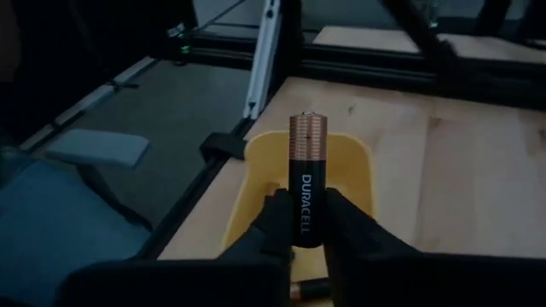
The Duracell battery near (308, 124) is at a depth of 10.0 centimeters.
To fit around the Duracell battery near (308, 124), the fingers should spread 1.3 centimeters.
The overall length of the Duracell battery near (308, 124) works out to 4.8 centimeters.
